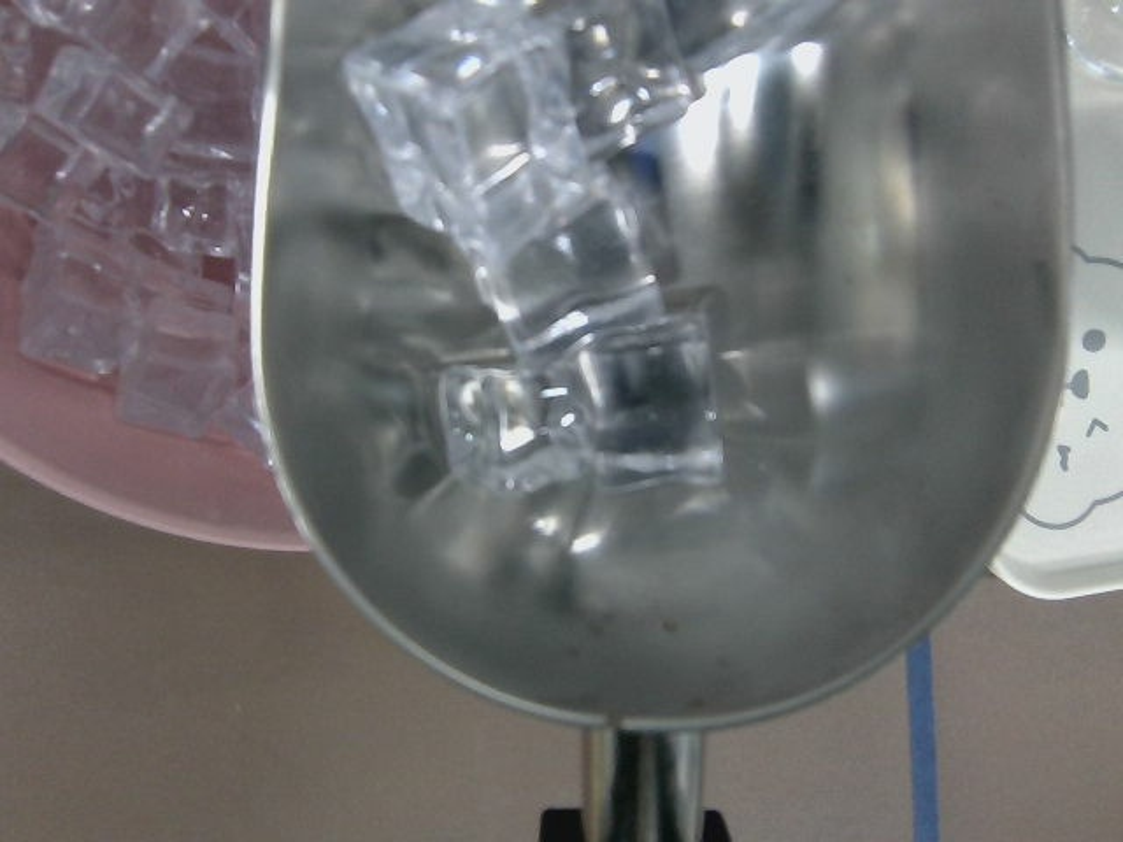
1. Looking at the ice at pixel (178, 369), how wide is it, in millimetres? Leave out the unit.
24
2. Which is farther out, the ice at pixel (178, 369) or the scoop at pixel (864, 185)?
ice
